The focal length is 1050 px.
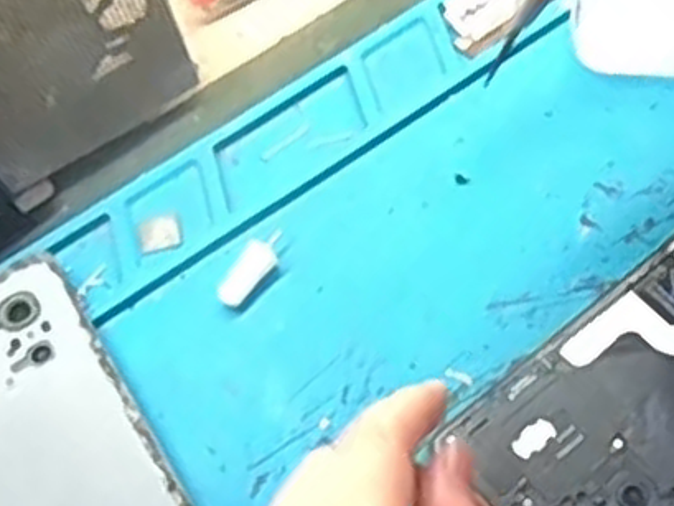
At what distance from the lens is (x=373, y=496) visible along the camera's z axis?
23.4 cm

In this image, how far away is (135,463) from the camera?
33.4cm

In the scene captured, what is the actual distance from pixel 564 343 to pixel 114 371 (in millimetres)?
147

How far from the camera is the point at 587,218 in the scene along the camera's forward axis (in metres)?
0.360

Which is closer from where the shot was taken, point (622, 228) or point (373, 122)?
point (622, 228)

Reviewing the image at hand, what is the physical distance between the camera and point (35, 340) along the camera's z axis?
36.3cm

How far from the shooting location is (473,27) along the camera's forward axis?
406mm

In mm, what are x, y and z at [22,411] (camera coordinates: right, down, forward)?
(-99, 51, 350)

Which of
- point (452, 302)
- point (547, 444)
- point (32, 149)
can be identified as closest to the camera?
point (547, 444)

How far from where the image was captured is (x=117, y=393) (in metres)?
0.348

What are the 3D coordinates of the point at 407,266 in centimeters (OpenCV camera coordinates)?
(2.5, 0.5, 36.1)

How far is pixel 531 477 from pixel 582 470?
1.6 centimetres

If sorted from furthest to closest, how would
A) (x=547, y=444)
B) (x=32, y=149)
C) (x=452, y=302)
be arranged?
(x=32, y=149), (x=452, y=302), (x=547, y=444)

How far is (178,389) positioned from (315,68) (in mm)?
137

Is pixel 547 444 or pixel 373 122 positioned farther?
pixel 373 122

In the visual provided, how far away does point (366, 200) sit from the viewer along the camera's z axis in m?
0.375

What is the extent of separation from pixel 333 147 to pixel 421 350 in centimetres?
8.7

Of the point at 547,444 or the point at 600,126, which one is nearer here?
the point at 547,444

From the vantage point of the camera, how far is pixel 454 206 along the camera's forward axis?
1.213 feet

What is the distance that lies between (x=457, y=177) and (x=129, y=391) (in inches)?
5.25

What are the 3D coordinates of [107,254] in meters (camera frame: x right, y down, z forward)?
(-0.077, 0.002, 0.379)

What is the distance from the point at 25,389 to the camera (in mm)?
354

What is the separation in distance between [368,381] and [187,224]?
89 millimetres
